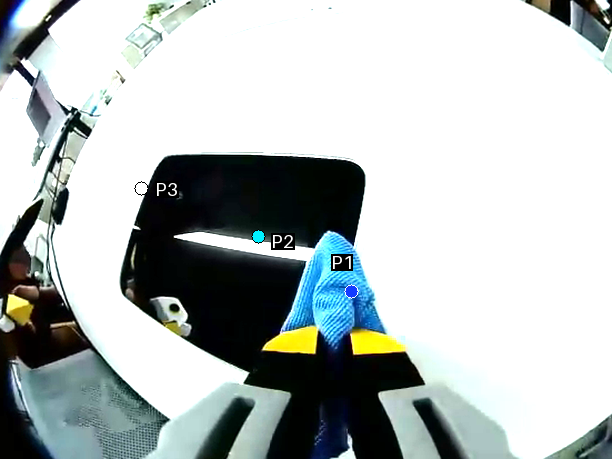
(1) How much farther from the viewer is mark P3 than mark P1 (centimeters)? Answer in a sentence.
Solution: The gap is 11.7cm.
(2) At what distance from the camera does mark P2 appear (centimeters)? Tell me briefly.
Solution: 15.5cm or so.
